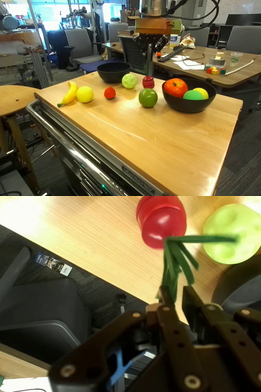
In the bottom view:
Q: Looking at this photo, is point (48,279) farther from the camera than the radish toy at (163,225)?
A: yes
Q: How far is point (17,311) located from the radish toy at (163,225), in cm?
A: 121.4 centimetres
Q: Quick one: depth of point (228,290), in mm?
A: 244 millimetres
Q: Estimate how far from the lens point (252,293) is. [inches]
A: 12.2 inches
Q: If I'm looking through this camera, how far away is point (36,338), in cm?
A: 112.6 centimetres
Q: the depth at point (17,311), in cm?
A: 119.1 centimetres
